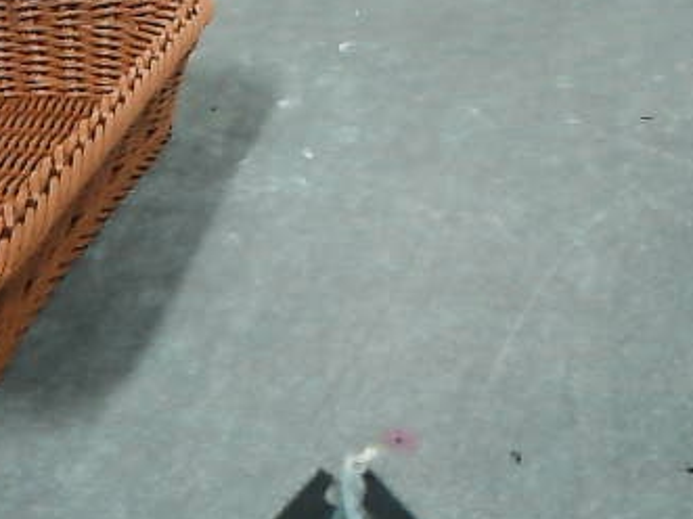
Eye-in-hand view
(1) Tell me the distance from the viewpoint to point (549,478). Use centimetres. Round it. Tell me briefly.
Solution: The camera is separated from point (549,478) by 28 cm.
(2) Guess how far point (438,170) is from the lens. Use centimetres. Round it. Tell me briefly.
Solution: From where the picture was taken, point (438,170) is about 43 cm away.
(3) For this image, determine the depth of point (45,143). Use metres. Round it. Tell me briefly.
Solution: From the viewpoint of this photo, point (45,143) is 0.46 m away.
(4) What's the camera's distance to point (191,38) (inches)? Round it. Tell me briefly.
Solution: In camera coordinates, point (191,38) has a depth of 17 in.
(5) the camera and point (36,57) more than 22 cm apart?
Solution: yes
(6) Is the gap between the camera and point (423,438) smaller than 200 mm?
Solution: no
